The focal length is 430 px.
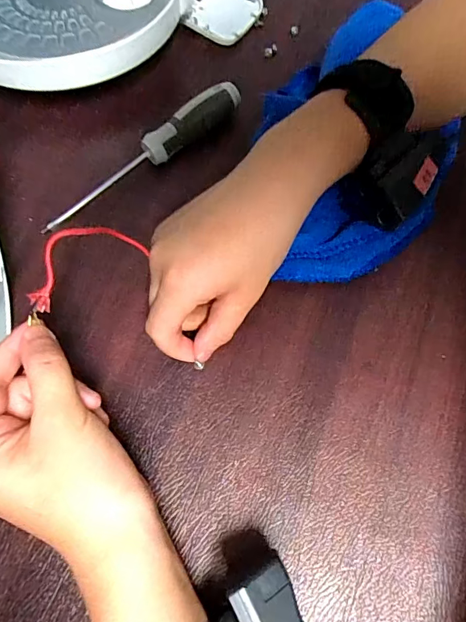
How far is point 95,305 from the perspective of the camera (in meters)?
0.295

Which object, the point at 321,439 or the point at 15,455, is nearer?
the point at 15,455

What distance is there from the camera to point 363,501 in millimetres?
250

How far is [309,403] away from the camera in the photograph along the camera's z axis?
272 millimetres

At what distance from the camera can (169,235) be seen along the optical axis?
24.0 cm

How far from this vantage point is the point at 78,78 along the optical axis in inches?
12.99

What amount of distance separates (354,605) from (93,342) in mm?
216

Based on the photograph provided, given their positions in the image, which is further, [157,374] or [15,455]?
[157,374]

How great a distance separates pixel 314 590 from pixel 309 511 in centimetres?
3.9

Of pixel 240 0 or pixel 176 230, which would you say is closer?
pixel 176 230

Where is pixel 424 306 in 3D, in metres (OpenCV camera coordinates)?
(0.129, -0.003, 0.291)

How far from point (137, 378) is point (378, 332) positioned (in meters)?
0.162

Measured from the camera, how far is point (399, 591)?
23.3 centimetres

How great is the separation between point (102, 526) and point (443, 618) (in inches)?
7.28

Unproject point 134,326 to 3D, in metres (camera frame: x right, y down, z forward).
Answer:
(-0.066, 0.010, 0.290)

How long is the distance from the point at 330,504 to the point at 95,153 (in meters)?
0.317

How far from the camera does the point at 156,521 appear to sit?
203 millimetres

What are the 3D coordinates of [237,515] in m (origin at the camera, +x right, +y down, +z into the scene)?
(0.002, 0.117, 0.248)

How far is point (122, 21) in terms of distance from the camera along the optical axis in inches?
13.46

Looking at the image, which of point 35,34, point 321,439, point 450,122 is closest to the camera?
point 321,439

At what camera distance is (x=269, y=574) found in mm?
206

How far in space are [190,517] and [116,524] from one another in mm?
66

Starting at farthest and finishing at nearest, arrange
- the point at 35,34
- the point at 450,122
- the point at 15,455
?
the point at 35,34 > the point at 450,122 > the point at 15,455
